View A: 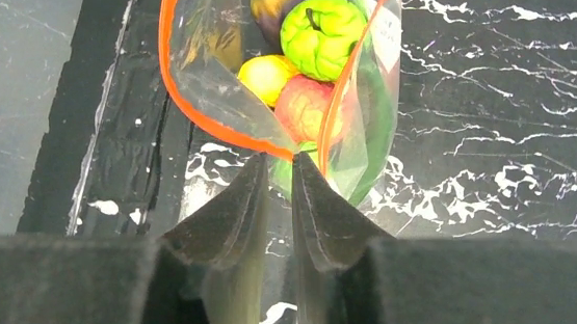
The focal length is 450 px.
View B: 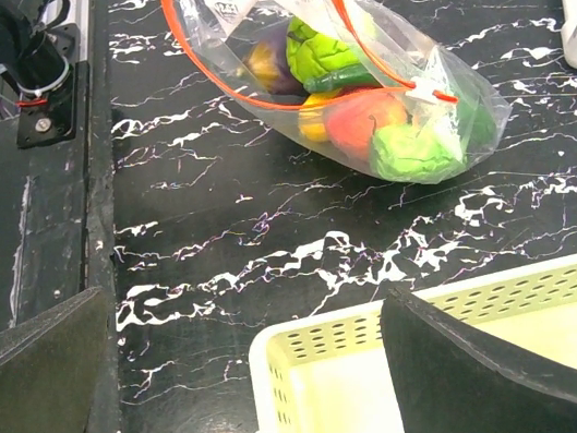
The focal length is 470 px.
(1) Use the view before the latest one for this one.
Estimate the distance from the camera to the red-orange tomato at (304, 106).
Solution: roughly 36.7 cm
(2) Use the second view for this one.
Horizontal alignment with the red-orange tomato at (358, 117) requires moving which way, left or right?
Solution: right
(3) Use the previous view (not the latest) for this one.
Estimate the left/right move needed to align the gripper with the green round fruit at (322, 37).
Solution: 3.2 cm right
